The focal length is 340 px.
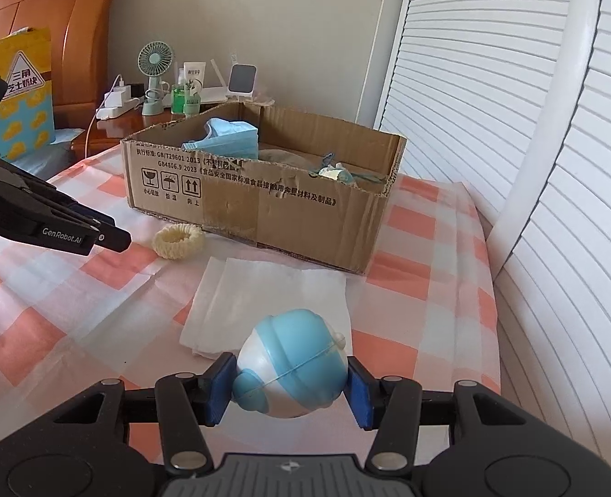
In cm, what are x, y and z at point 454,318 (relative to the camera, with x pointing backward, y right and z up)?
(-26.3, 12.6, -5.7)

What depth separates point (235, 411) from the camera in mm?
174

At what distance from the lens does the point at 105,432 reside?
55mm

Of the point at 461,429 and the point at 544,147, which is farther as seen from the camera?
the point at 544,147

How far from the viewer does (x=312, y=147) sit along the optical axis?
1.619ft

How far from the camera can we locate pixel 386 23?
2.892 ft

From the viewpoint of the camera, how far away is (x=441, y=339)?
0.241 metres

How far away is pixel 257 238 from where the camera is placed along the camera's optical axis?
30.1 centimetres

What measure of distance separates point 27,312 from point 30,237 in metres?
0.102

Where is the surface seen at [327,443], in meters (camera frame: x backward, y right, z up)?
(-0.164, 0.013, -0.106)

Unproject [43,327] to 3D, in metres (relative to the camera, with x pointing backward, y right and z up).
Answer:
(-0.189, -0.191, -0.053)

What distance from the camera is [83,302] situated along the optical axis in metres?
0.218

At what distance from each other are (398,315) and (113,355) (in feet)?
0.691

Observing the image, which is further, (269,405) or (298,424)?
(298,424)

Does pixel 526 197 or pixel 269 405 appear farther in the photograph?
pixel 526 197

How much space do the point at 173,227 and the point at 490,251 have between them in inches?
15.15

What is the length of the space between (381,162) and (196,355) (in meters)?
0.381

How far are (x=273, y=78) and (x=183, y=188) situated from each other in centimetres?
86.3

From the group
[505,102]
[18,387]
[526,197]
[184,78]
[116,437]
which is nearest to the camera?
[116,437]

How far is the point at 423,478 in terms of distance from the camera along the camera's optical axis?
47 millimetres

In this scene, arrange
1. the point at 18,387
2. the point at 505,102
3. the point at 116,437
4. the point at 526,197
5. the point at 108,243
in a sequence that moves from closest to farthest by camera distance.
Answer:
the point at 116,437 < the point at 18,387 < the point at 108,243 < the point at 526,197 < the point at 505,102

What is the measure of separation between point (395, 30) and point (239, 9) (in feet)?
1.584

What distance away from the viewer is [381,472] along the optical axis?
5.1cm
